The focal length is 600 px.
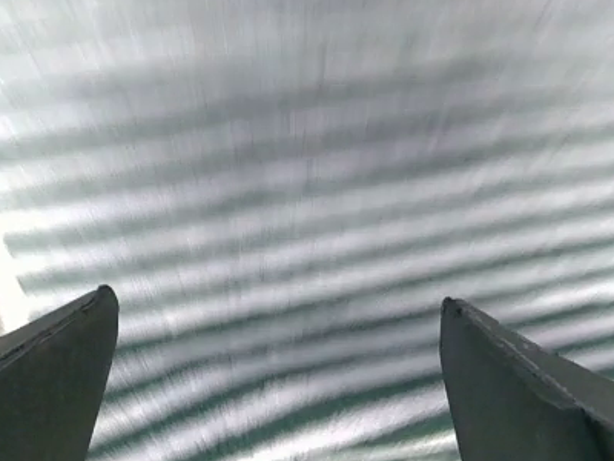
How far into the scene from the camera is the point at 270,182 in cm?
20.7

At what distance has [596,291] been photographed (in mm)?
260

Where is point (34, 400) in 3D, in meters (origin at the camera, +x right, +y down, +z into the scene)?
(-0.048, 0.030, 0.103)

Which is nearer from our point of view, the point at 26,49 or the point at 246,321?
the point at 26,49

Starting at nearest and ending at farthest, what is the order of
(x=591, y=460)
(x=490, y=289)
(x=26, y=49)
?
(x=591, y=460), (x=26, y=49), (x=490, y=289)

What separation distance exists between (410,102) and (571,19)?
0.195 feet

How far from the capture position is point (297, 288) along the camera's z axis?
0.754 ft

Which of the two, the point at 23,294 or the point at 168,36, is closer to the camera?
the point at 168,36

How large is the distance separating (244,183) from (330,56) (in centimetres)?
5.1

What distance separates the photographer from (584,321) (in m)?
0.267

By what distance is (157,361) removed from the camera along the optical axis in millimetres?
234

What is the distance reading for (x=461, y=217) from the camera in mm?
228

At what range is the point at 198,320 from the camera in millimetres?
229

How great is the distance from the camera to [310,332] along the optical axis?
241mm

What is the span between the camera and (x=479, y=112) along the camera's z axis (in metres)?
0.209

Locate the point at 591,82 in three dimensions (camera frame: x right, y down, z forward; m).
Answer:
(0.100, -0.052, 0.212)

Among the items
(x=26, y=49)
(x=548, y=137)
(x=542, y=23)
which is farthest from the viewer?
(x=548, y=137)

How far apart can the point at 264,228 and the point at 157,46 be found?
0.071 m

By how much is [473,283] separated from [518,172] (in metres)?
0.049

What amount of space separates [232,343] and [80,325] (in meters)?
0.116

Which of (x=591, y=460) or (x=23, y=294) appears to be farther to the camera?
(x=23, y=294)

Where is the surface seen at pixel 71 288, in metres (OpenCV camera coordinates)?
(-0.084, 0.020, 0.212)

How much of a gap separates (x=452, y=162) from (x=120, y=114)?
4.51 inches
